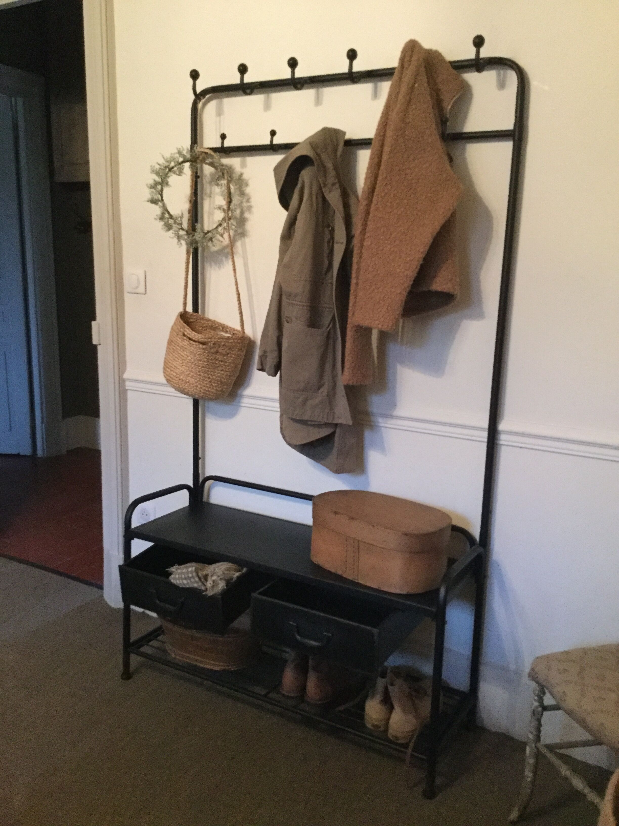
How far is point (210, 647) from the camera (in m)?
2.222
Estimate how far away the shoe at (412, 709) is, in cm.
198.6
